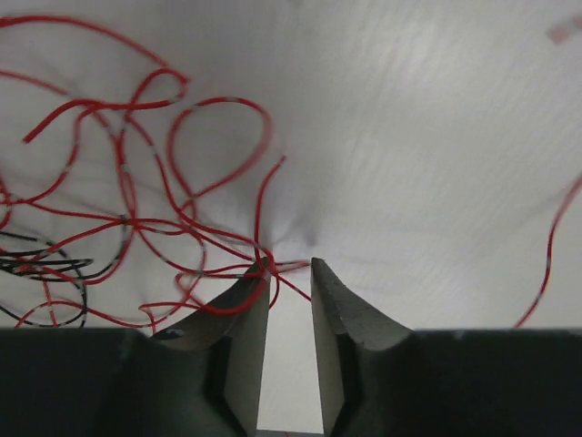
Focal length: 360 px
estimated 3D distance, point column 45, row 350 to point column 411, row 179	12.6 cm
camera range to point column 254, row 85	11.0 cm
point column 91, row 127 depth (from camera)	11.7 cm
depth to point column 134, row 55	10.3 cm
camera-to-point column 45, row 350 distance	3.2 cm
